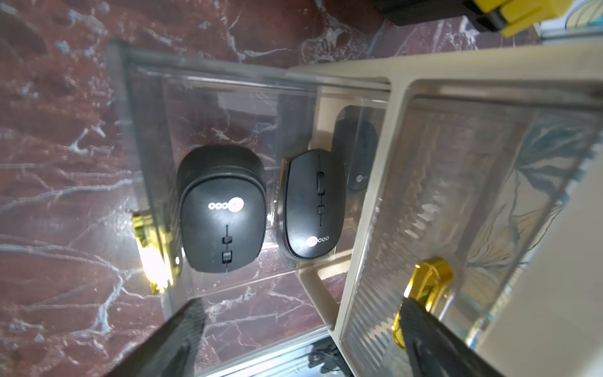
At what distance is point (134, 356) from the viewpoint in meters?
0.063

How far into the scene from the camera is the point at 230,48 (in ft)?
0.662

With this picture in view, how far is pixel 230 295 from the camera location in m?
0.315

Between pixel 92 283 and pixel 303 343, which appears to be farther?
pixel 303 343

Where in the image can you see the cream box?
(366,212)

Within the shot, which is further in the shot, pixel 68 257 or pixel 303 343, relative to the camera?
pixel 303 343

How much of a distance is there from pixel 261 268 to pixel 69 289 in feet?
0.676

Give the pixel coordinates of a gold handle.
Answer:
[427, 277]

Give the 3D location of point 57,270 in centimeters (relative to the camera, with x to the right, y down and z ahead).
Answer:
(-23.4, 7.5, 20.2)

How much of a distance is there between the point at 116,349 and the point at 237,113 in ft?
1.012

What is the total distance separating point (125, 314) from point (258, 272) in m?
0.162

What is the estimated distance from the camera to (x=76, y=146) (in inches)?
6.95

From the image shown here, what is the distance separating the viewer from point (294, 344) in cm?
44.3

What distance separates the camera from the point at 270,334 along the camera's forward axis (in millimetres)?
396

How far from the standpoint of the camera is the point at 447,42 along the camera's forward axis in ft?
1.092

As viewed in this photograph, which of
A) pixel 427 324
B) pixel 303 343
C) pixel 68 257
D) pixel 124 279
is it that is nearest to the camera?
pixel 427 324

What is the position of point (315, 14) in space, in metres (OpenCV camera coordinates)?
(0.016, -0.174, 0.227)

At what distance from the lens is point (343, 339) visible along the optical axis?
0.180 meters

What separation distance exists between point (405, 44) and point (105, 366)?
558mm

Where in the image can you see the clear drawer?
(137,131)
